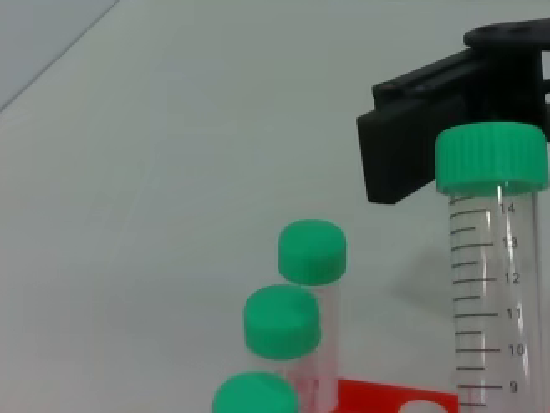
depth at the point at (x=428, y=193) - 55.0 centimeters
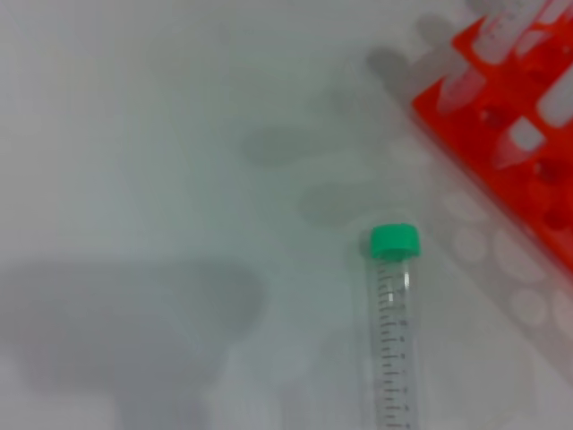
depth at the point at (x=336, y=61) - 28.4 centimeters
